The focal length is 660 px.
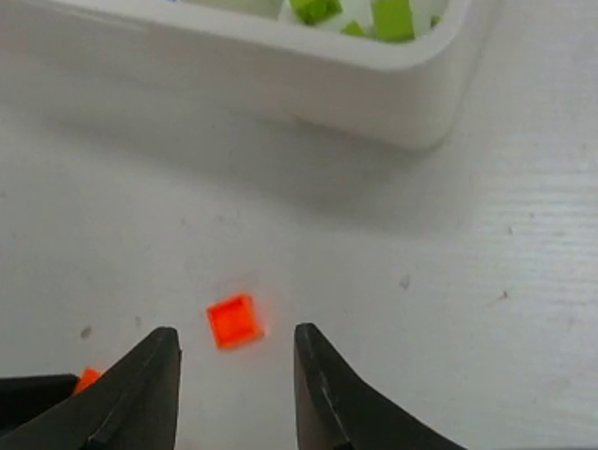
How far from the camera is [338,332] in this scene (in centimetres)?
23.3

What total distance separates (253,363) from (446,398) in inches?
2.72

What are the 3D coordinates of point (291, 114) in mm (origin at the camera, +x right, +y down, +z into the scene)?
(-3, -40, 241)

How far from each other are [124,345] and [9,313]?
0.196ft

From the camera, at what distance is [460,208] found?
22.9cm

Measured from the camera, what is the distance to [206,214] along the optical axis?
25.8 centimetres

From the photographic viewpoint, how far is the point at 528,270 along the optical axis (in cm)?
21.8

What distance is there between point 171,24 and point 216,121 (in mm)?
99

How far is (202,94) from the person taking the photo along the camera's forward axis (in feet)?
0.84

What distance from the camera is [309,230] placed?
24.4 centimetres

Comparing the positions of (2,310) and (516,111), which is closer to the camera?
(516,111)

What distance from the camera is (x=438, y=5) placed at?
0.24m

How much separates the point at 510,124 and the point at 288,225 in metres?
0.09

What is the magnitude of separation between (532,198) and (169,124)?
143 mm

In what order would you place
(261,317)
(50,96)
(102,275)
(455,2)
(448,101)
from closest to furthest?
(455,2), (448,101), (261,317), (102,275), (50,96)

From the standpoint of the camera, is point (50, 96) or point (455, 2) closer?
point (455, 2)

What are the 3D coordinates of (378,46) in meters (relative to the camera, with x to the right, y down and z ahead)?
(0.017, -0.039, 0.148)

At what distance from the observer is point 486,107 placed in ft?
0.77

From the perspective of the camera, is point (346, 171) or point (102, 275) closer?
point (346, 171)

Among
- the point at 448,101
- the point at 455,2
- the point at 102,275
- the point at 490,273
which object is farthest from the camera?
the point at 102,275

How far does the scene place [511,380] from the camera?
213mm

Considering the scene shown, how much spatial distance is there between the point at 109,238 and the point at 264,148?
75 millimetres

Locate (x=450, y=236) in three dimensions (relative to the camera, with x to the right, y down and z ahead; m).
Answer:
(0.051, 0.004, 0.228)
